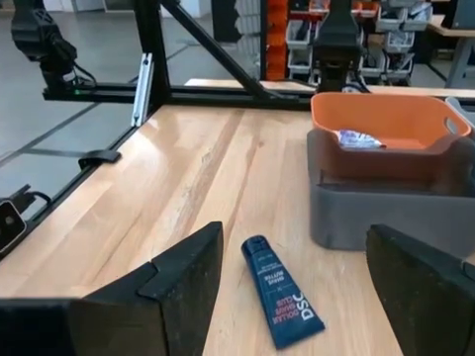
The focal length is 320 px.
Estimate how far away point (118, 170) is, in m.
0.474
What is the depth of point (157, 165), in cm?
48.8
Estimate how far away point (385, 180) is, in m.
0.435
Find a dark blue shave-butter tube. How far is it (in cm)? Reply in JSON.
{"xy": [294, 321], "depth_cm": 26.7}
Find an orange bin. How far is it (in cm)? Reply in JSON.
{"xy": [406, 120], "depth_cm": 52.2}
